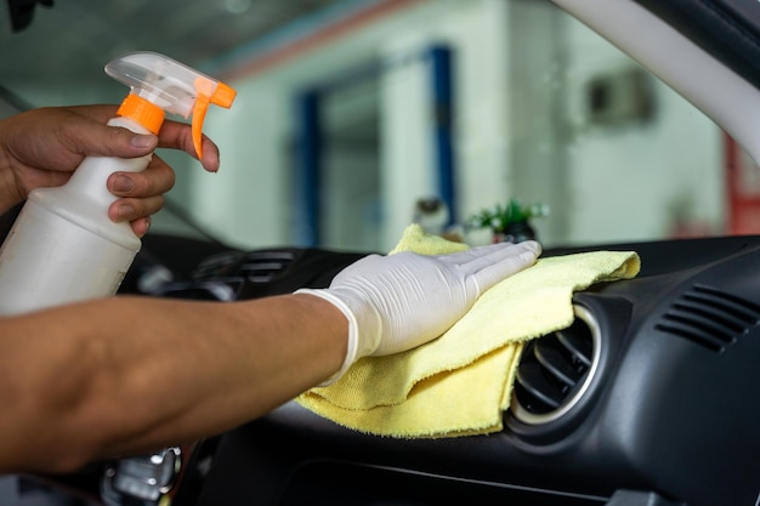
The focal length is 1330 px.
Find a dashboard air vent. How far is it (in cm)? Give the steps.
Location: (556, 370)
Edges: (522, 421), (593, 316)
Size in the image = √((593 - 522)² + (421 - 316)²) = 127 px
Actual size ≈ 10.0 cm
Distance = focal length · actual size / size in the image = 1330 · 10.0 / 127 = 104.7 cm
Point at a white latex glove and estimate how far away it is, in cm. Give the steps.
Location: (415, 294)
Edges: (347, 318), (539, 248)
Size in the image = √((539 - 347)² + (318 - 248)²) = 204 px
Actual size ≈ 16.8 cm
Distance = focal length · actual size / size in the image = 1330 · 16.8 / 204 = 109.5 cm
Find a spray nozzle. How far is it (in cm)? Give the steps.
Location: (166, 91)
Edges: (106, 70), (228, 107)
Size in the image = √((228 - 106)² + (107 - 70)²) = 127 px
Actual size ≈ 11.2 cm
Distance = focal length · actual size / size in the image = 1330 · 11.2 / 127 = 117.3 cm
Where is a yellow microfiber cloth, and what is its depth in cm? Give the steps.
Location: (465, 351)
Edges: (346, 426), (630, 251)
Size in the image = √((630 - 346)² + (426 - 251)²) = 334 px
Actual size ≈ 26.8 cm
Distance = focal length · actual size / size in the image = 1330 · 26.8 / 334 = 106.7 cm
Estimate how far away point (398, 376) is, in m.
1.097
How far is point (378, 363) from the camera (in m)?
1.125
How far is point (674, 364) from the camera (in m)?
0.989
